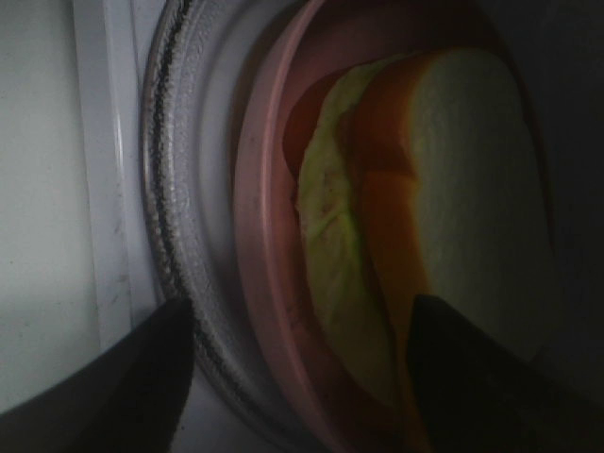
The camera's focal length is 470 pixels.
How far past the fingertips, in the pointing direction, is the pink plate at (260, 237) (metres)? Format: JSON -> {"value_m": 0.016}
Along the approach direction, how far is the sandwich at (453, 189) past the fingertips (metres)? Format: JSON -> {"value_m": 0.053}
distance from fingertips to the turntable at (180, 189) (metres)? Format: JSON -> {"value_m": 0.061}
